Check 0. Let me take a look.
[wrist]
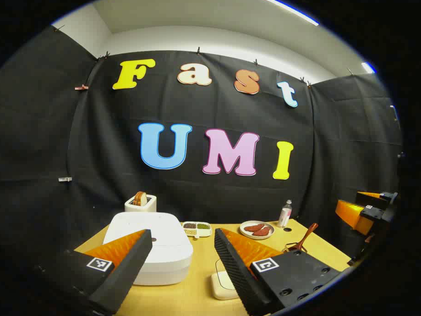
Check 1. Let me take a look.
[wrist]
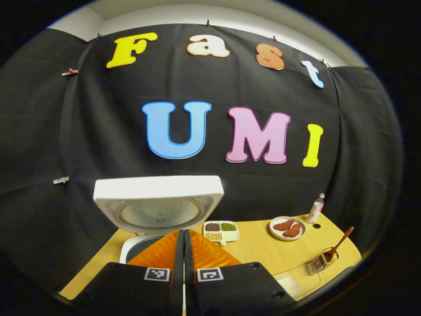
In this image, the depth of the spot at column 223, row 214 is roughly 74.0 cm.
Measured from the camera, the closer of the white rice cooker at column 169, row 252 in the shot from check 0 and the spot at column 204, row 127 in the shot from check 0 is the white rice cooker at column 169, row 252 in the shot from check 0.
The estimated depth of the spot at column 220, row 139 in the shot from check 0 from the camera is 87.6 cm.
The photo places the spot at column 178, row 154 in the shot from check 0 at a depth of 83.9 cm.
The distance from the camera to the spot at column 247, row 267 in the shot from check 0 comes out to 7.0 cm.
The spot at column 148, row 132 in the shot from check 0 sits 80.2 cm from the camera.
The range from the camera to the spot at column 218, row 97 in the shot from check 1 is 64.0 cm.
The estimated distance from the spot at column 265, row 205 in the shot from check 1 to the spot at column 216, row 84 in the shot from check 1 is 76.4 cm.
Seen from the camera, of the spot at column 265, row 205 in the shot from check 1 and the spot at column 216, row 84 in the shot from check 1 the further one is the spot at column 265, row 205 in the shot from check 1.
